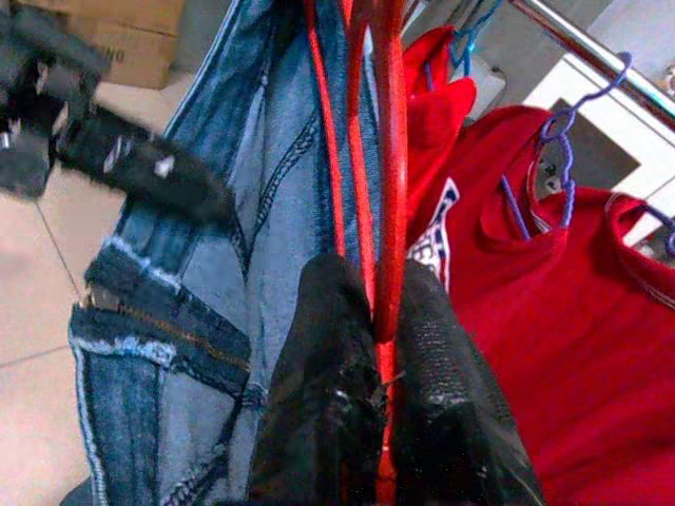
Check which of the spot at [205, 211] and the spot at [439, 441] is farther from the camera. the spot at [205, 211]
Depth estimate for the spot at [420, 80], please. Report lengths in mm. roughly 592 mm
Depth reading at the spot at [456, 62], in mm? roughly 547 mm
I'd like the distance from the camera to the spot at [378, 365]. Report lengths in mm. roughly 66 mm
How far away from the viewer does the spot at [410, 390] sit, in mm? roughly 62 mm
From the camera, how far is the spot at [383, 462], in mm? roughly 64 mm
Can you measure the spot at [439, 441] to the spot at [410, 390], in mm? roughly 8 mm
